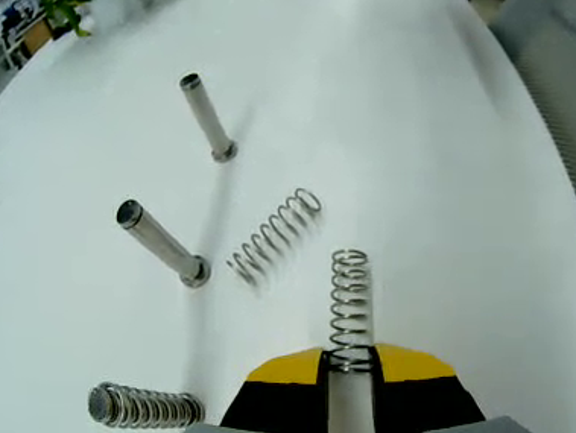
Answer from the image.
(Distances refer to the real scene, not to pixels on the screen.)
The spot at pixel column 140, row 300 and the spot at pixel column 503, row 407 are 18.6 centimetres apart.
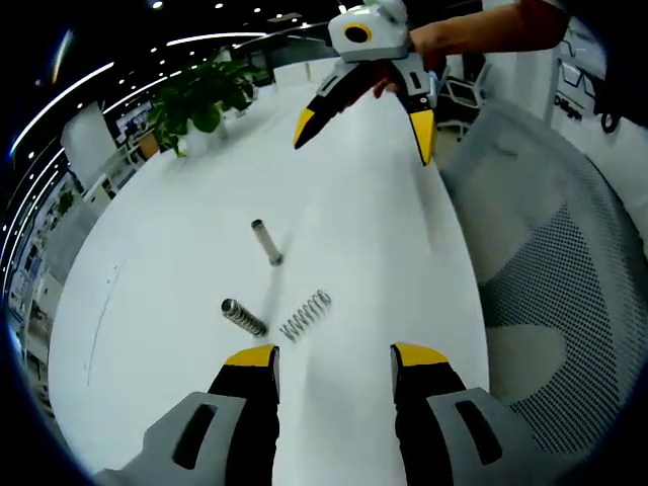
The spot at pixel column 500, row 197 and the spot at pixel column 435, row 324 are 17.8 centimetres apart.
